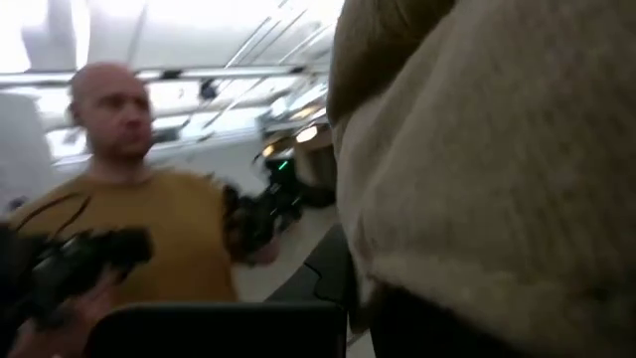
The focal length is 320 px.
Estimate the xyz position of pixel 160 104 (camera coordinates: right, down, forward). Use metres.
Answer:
(-1.857, -0.894, 3.730)

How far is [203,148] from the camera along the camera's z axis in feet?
13.790

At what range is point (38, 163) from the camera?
2592 mm

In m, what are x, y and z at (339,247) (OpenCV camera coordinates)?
(0.005, 0.017, 0.084)

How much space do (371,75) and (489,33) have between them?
3.3cm

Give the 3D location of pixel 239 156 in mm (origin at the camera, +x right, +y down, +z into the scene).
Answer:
(-1078, -337, 4362)

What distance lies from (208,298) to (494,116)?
581 mm

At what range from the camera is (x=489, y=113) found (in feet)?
0.168

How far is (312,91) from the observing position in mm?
4486

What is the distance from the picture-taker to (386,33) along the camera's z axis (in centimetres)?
7.2

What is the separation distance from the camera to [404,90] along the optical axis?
0.068 meters

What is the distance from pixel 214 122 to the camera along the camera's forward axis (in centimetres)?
423.3

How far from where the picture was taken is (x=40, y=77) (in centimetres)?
250.8

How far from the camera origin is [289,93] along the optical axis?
4447 millimetres
